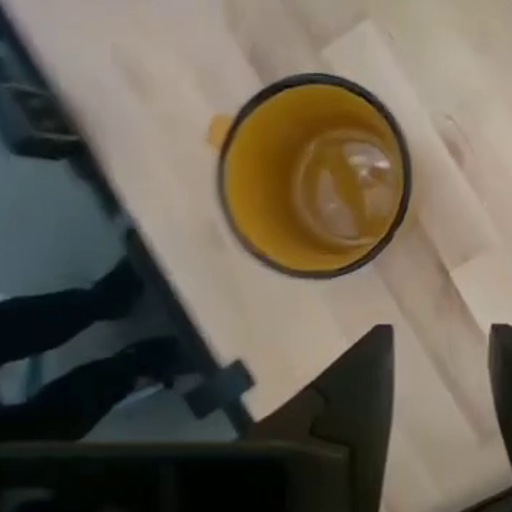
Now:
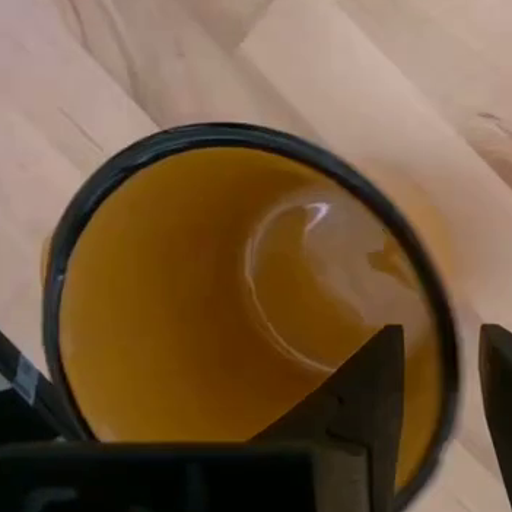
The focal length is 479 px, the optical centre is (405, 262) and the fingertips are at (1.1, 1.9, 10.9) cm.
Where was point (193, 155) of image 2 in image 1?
[318, 88]
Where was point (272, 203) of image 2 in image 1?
[326, 135]
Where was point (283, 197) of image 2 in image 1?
[330, 131]
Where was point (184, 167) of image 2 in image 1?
[308, 96]
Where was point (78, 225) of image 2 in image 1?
[247, 110]
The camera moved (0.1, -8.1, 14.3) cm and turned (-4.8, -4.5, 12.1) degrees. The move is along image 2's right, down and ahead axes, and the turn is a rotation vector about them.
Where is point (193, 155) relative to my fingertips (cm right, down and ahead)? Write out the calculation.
In image 1: (318, 88)
Lens distortion: small
With the camera's turn undone = (318, 88) rotated by (4.8, 4.5, -12.1) degrees = (315, 63)
Disparity in x = 315 − 193 = 122 px
Pixels from centre = 315 − 405 = -90 px
Depth = (focal length × move right − pixels from centre × move ahead) / disparity = (479 × 0.1 − (-90) × 14.3) / 122 = (47.9 − (-1287)) / 122 = 1334.9 / 122 = 10.9 cm
Right of the camera = (x − centre x) × depth / focal length = (193 − 405) × 10.9 / 479 = -4.8 cm
Down from the camera = (y − centre y) × depth / focal length = (155 − 262) × 10.9 / 479 = -2.4 cm
From the fingertips = (right, down, depth) − fingertips = (-4.8, -2.4, 10.9) − (1.1, 1.9, 10.9) = (-5.9, -4.3, 0.0) cm
Between the fingers? no
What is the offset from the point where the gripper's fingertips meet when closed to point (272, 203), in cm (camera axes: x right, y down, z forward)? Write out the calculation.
In image 1: (326, 135)
Lens distortion: small
With the camera's turn undone = (326, 135) rotated by (4.8, 4.5, -12.1) degrees = (333, 109)
Disparity in y = 109 − 203 = -94 px
Pixels from centre = 109 − 262 = -153 px
Depth = (focal length × move down − pixels from centre × move ahead) / disparity = (479 × (-8.1) − (-153) × 14.3) / (-94) = (-3879.9 − (-2187.9)) / (-94) = -1692 / (-94) = 18.0 cm
Right of the camera = (x − centre x) × depth / focal length = (272 − 405) × 18.0 / 479 = -5.0 cm
Down from the camera = (y − centre y) × depth / focal length = (203 − 262) × 18.0 / 479 = -2.2 cm
From the fingertips = (right, down, depth) − fingertips = (-5.0, -2.2, 18.0) − (1.1, 1.9, 10.9) = (-6.1, -4.1, 7.1) cm
Between the fingers? no
